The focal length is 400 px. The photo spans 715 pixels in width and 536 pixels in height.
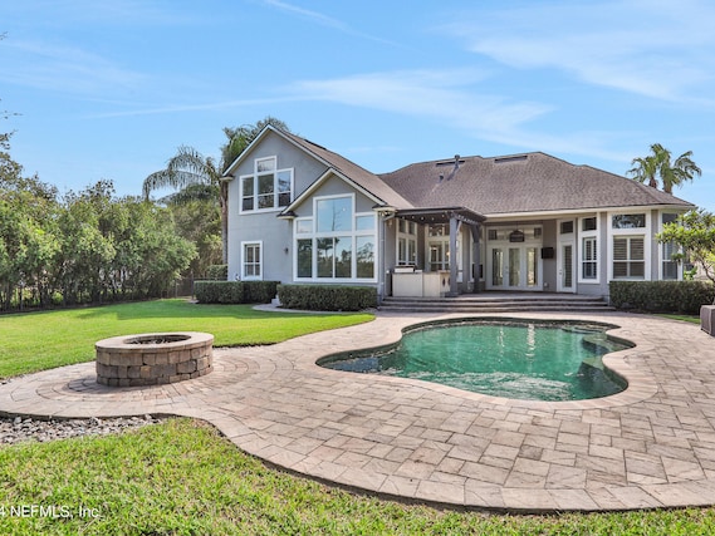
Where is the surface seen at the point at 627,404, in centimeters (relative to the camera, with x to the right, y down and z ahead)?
(309, 156, 454)

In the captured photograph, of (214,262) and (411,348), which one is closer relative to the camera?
(411,348)

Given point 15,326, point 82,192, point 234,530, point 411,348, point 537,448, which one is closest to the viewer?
point 234,530

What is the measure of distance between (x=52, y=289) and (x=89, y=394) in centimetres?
1592

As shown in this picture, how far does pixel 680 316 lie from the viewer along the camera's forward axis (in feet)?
41.7

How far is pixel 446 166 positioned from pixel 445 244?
6206mm

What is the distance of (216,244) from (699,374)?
1140 inches

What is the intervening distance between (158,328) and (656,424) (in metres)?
10.8

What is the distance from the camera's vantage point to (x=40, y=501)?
265 cm

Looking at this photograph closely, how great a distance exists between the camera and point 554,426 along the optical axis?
12.9 feet

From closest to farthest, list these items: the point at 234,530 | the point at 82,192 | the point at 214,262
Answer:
the point at 234,530 < the point at 82,192 < the point at 214,262

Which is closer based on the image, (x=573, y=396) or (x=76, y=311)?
(x=573, y=396)

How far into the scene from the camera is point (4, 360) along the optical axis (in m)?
6.98

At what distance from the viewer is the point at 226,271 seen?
23.2m

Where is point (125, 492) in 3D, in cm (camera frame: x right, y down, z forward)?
(-156, 151, 272)

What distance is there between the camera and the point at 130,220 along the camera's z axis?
66.6 ft

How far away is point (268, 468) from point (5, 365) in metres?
6.09

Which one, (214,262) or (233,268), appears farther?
(214,262)

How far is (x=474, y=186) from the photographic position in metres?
20.7

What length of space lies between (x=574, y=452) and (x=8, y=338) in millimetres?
11843

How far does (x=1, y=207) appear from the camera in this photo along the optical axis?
14.8 meters

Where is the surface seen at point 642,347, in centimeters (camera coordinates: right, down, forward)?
(560, 155, 780)

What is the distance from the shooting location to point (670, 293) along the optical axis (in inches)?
533
